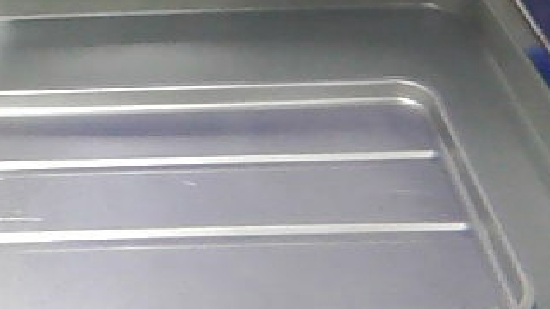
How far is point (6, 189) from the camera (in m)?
0.37
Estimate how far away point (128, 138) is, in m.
0.39
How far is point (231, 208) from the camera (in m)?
0.35
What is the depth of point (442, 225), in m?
0.35
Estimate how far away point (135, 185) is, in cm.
36.8
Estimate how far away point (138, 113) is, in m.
0.42
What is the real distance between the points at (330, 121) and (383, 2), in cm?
12.2
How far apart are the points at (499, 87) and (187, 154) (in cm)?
16.7
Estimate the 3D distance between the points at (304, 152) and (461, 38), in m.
0.14
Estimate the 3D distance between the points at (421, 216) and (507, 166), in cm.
6.0
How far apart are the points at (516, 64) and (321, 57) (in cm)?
9.7
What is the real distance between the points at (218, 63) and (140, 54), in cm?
4.4
